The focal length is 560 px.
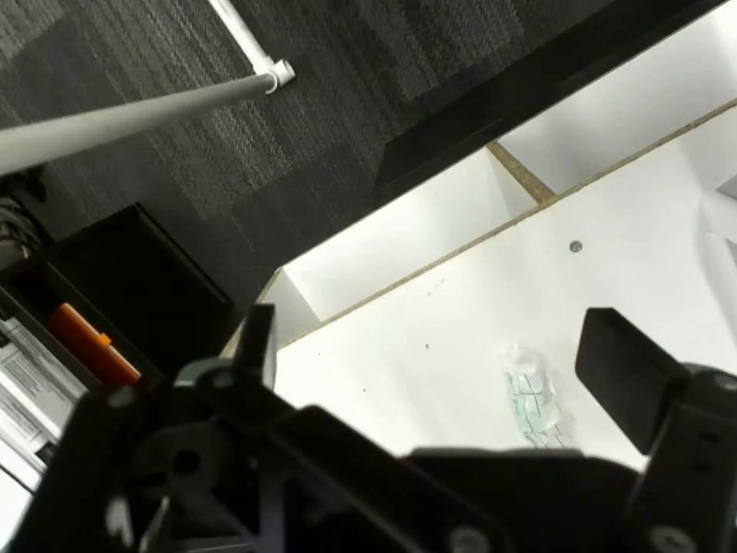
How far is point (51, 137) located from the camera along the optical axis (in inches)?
18.47

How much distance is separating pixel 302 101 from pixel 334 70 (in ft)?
0.282

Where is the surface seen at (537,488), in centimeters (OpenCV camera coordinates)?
(2.6, 3.3, 9.0)

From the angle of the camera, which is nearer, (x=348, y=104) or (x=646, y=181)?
(x=646, y=181)

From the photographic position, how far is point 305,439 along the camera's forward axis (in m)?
0.089

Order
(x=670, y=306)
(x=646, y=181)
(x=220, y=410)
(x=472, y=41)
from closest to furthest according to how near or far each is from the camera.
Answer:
(x=220, y=410) → (x=646, y=181) → (x=670, y=306) → (x=472, y=41)

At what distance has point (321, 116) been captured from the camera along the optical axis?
112.3 centimetres

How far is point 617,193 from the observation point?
0.362 meters

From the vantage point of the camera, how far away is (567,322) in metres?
0.391

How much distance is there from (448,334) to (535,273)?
7.1 cm

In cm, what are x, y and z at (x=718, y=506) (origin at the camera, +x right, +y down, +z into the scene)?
(4.5, 3.0, 7.7)

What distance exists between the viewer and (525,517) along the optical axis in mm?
84

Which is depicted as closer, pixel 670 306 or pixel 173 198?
pixel 670 306

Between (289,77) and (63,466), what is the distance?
1.085m

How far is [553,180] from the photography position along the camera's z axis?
65.6cm

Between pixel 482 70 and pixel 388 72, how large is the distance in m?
0.174

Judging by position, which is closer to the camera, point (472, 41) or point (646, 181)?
point (646, 181)

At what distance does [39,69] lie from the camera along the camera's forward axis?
1.132m

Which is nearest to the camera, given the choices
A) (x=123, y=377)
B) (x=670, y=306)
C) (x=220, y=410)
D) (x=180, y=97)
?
(x=220, y=410)

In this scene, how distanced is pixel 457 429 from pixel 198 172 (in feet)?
3.053

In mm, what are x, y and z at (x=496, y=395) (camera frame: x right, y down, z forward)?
(91, 86, 415)

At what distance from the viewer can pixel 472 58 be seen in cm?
106.9

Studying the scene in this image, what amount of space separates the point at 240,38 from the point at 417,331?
2.823 ft
